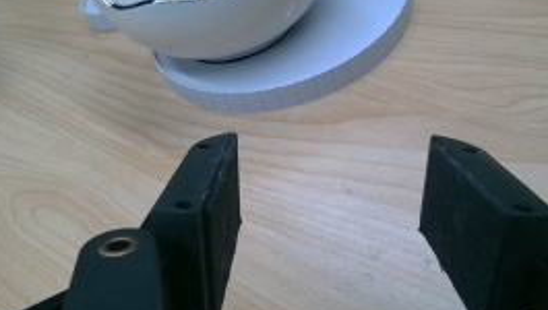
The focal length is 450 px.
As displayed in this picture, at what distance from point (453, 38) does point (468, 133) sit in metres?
0.069

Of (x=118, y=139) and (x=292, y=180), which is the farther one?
(x=118, y=139)

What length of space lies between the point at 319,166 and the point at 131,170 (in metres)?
0.103

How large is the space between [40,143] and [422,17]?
9.59 inches

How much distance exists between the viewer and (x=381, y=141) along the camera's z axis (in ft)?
0.693

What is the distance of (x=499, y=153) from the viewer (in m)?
0.190

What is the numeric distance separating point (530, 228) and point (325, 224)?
0.124 m

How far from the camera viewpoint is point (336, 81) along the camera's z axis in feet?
0.774

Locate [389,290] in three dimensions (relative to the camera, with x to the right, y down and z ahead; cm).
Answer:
(4.4, 5.1, 16.6)

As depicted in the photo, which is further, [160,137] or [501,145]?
[160,137]

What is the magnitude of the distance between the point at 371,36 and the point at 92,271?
20.8cm

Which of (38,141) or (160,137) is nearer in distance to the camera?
(160,137)

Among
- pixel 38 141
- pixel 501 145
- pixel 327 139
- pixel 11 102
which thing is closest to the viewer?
pixel 501 145

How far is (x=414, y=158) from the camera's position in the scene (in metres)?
0.200

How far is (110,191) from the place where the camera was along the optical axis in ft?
0.785

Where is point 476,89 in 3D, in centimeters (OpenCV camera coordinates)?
(9.9, -3.2, 21.5)

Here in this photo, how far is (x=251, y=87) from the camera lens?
23.8cm

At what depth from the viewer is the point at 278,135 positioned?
23.2 cm

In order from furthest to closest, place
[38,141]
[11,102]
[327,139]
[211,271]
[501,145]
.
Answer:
[11,102], [38,141], [327,139], [501,145], [211,271]

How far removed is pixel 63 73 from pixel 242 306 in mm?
234

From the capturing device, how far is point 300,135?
22.8cm

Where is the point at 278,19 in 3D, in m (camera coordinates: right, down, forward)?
(0.002, -0.068, 0.224)

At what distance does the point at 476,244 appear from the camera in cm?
8.0
